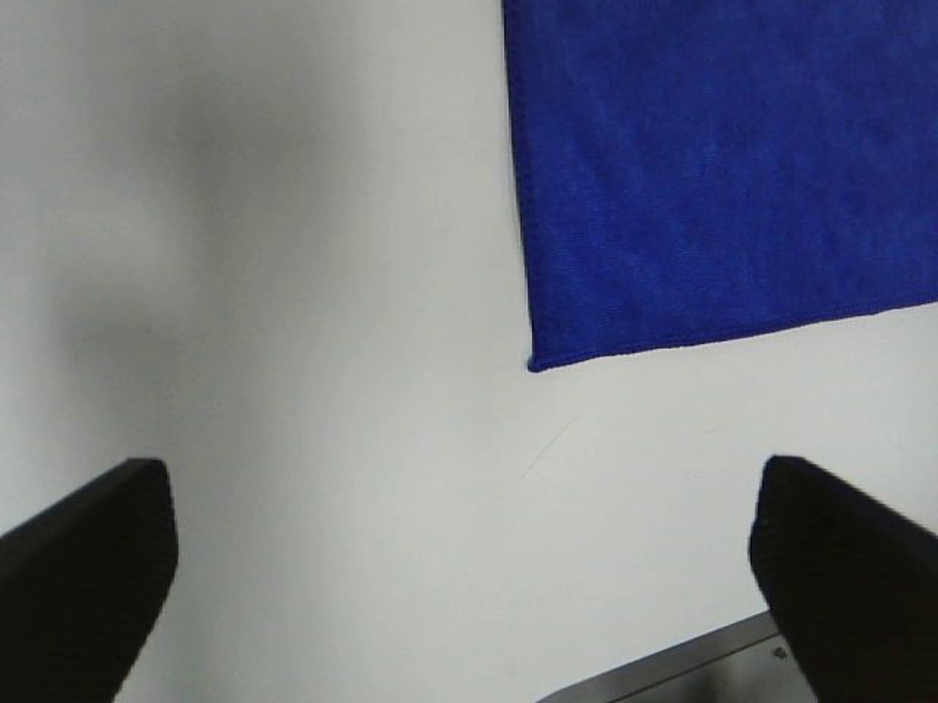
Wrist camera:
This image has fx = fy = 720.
| required lateral move for the towel at x=718, y=163 | Right |
| fingertip approach distance the towel at x=718, y=163 | 17 cm |
